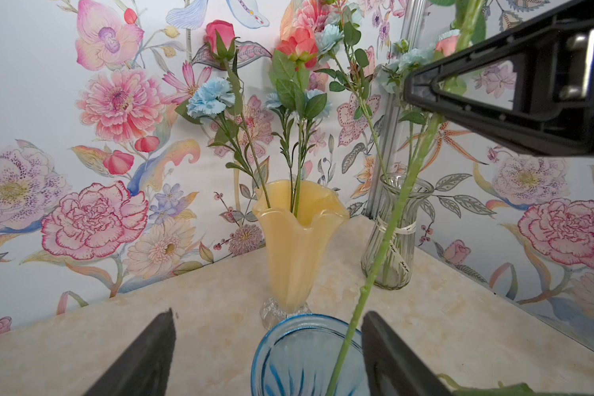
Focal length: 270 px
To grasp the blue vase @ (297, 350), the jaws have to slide right.
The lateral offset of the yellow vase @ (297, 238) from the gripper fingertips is 4 cm right.
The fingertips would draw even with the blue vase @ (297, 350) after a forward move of 6 cm.
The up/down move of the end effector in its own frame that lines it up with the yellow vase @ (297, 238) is 14 cm down.
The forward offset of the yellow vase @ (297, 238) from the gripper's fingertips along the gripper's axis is 22 cm.
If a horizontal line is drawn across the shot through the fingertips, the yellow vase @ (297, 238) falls above it.
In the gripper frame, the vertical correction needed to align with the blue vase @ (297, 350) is 11 cm down.
